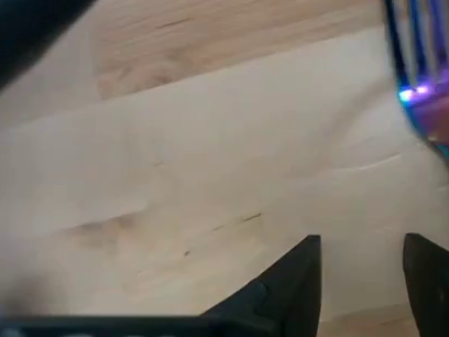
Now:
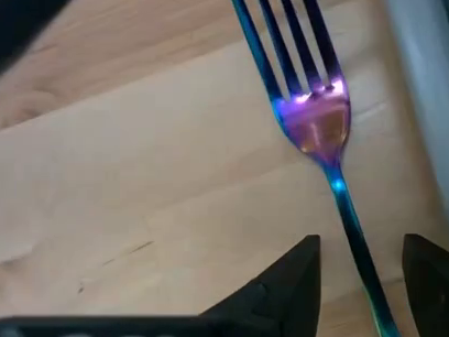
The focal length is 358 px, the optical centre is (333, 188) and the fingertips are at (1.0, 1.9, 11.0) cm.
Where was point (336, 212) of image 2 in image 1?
out of view
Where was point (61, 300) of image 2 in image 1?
[166, 261]
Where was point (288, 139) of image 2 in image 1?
[415, 127]
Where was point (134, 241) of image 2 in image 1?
[246, 211]
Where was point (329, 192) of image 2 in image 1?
out of view
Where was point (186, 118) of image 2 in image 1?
[312, 97]
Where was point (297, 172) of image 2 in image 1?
[420, 161]
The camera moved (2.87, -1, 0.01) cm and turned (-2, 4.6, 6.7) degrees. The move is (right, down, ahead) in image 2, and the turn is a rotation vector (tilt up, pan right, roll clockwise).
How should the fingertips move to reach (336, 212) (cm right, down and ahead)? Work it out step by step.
Match in image 1: out of view, so can't triangulate
Depth by eye ≈ 11.4 cm
Right of the camera = (x − centre x) × depth / focal length = (336 − 333) × 11.4 / 358 = 0.1 cm
Down from the camera = (y − centre y) × depth / focal length = (212 − 188) × 11.4 / 358 = 0.8 cm
Offset = (right, down, depth) − fingertips = (0.1, 0.8, 11.4) − (1.0, 1.9, 11.0) = (-0.9, -1.1, 0.4) cm
If I closed now, would that point be between the fingertips? maybe
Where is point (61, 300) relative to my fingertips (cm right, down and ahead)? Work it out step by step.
Match in image 1: (166, 261)
Lens distortion: small
With the camera's turn undone = (166, 261) rotated by (2, -4.6, -6.7) degrees = (141, 272)
Shift in x = 141 − 61 = 80 px
Pixels from centre = 141 − 333 = -192 px
Depth = (focal length × move right − pixels from centre × move ahead) / shift = (358 × 2.87 − (-192) × 0.01) / 80 = (1027.46 − (-1.92)) / 80 = 1029.38 / 80 = 12.9 cm
Right of the camera ≈ -10.0 cm
Down from the camera ≈ 4.1 cm
Offset = (right, down, depth) − fingertips = (-10.0, 4.1, 12.9) − (1.0, 1.9, 11.0) = (-11.0, 2.2, 1.9) cm
If I closed now, would that point be between the fingertips? no
